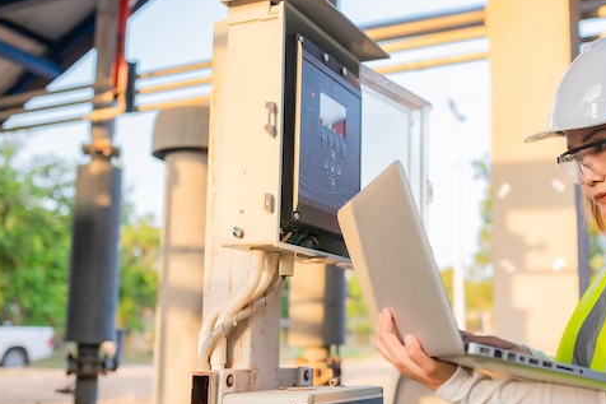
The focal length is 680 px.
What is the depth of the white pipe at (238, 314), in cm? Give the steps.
Endpoints: (273, 252), (198, 366)
Physical size ≈ 33.3 cm
Size in pixels = √((273 − 198)² + (366 − 252)²) = 136 px
Distance from the camera = focal length × physical size ÷ size in pixels = 680 × 33.3 ÷ 136 = 166.5 cm
